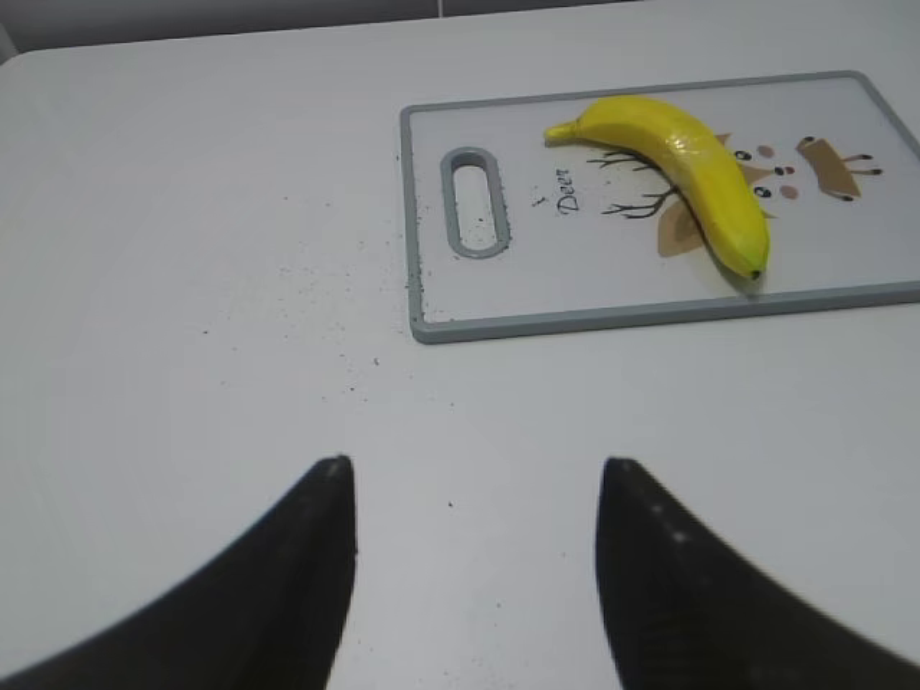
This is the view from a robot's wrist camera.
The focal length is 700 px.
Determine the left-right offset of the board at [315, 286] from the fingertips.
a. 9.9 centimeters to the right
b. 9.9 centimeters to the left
b
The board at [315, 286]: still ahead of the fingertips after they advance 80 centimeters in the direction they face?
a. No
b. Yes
a
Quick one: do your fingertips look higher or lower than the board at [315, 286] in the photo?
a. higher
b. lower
b
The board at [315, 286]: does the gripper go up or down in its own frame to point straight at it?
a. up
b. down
b
